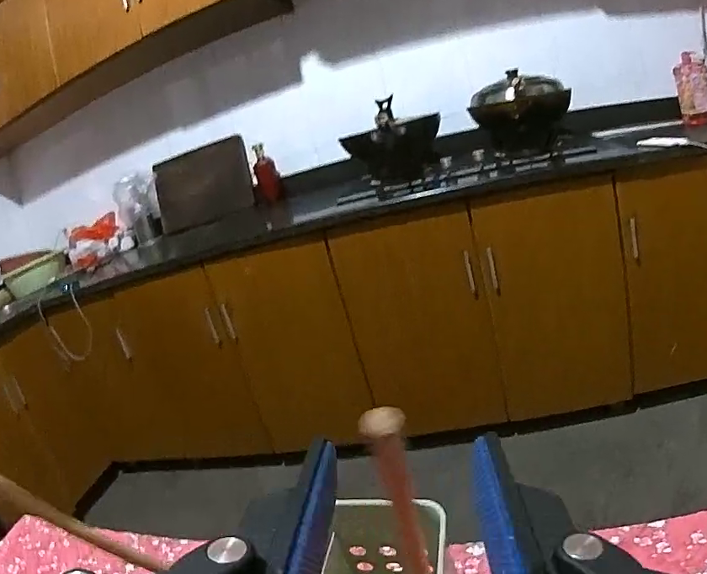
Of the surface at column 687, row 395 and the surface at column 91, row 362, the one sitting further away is the surface at column 91, row 362.
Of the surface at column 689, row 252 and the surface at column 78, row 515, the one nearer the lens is the surface at column 689, row 252.
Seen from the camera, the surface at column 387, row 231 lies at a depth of 4.3 ft.
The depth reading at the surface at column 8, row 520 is 4.3 ft.
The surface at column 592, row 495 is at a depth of 3.7 ft.
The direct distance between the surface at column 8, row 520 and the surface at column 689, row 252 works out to 7.2 ft.
